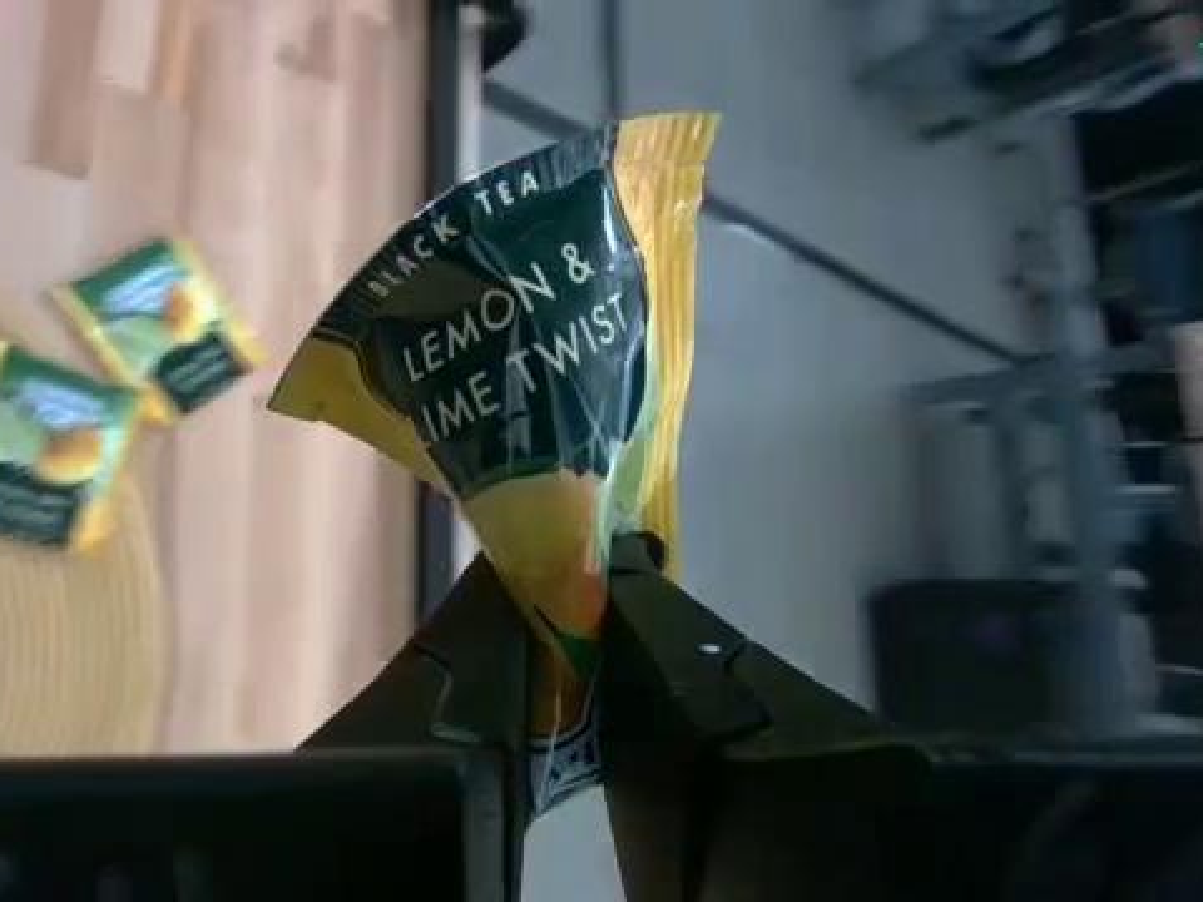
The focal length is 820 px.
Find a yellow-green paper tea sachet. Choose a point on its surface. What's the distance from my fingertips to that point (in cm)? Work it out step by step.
Where the fingertips would meet: pixel (568, 583), depth: about 10.9 cm
Yellow-green paper tea sachet: pixel (174, 342), depth: about 38.3 cm
Forward = object depth - fingertip depth = 38.3 - 10.9 = 27.4 cm
Right of the fingertips: about -15.8 cm
Down from the fingertips: about -6.6 cm
Distance = sqrt(forward^2 + right^2 + down^2) = sqrt(27.4^2 + (-15.8)^2 + (-6.6)^2) = 32.3 cm
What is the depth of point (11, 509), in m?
0.33
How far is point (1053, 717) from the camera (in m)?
2.08
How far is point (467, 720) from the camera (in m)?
0.06
